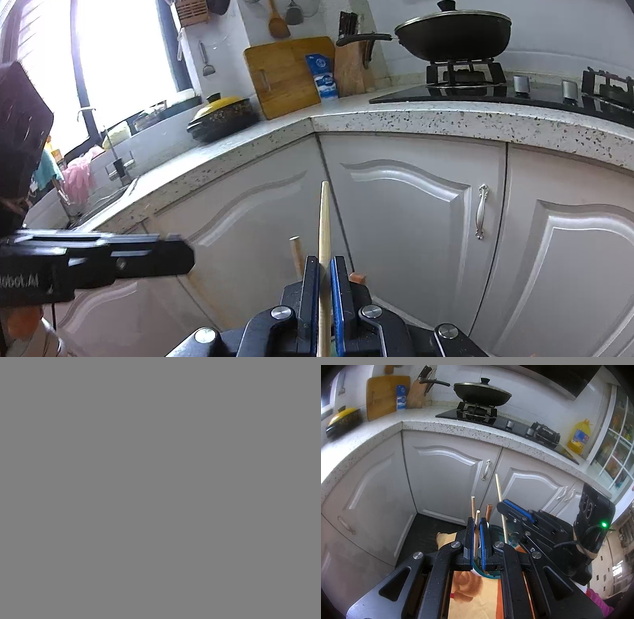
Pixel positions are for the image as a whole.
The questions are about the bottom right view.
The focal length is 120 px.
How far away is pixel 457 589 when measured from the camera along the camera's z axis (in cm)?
25.4

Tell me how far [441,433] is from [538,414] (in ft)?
2.665

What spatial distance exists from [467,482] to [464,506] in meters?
0.195

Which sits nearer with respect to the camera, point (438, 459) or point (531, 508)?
point (438, 459)

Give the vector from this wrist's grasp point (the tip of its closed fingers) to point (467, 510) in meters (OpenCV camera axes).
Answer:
(-0.052, 0.078, 0.627)

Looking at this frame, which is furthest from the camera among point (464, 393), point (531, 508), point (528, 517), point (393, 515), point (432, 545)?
point (432, 545)

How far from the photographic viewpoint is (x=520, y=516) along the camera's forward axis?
0.511 ft

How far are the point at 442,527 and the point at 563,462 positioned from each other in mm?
874

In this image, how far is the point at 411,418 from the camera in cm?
38.8

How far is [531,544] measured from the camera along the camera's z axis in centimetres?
11.1

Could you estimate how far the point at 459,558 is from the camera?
0.071 metres

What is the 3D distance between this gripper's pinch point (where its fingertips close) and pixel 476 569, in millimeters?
145

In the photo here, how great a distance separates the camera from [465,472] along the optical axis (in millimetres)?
545

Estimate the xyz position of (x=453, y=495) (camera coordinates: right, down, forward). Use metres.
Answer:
(-0.125, 0.014, 0.669)

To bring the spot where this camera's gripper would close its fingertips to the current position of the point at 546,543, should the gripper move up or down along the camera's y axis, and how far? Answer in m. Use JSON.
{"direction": "down", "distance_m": 0.022}

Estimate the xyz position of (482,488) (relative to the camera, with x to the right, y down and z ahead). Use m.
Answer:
(0.033, -0.021, 0.605)

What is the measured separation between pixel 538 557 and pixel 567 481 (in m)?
0.620

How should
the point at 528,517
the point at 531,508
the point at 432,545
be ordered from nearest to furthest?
the point at 528,517 < the point at 531,508 < the point at 432,545

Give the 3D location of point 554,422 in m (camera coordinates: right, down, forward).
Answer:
(0.667, -0.595, 0.733)

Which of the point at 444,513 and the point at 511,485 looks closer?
the point at 511,485

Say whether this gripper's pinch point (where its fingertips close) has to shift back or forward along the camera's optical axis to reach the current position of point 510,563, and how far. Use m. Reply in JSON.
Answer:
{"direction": "back", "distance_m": 0.070}

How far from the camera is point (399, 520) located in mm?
613

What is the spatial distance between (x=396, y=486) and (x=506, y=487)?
22.05 inches

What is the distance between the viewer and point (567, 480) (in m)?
0.484

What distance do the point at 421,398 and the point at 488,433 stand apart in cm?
60.8

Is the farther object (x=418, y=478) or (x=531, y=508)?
(x=531, y=508)

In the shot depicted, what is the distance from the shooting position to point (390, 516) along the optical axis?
506mm
